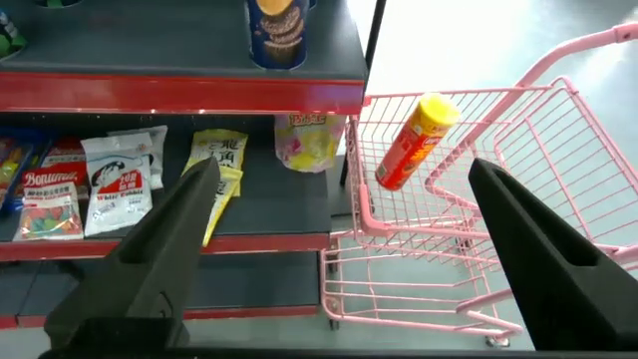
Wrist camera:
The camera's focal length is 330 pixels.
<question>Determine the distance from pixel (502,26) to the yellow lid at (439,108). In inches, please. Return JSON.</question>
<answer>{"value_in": 95.0}</answer>
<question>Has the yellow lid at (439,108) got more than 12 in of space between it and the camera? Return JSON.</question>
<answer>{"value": true}</answer>
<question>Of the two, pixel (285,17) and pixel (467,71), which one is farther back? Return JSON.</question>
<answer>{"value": "pixel (467,71)"}</answer>
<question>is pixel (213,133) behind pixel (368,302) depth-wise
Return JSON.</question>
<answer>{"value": false}</answer>
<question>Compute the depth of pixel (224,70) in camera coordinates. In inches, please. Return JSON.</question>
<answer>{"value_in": 13.9}</answer>
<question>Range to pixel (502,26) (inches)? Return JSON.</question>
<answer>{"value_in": 93.7}</answer>
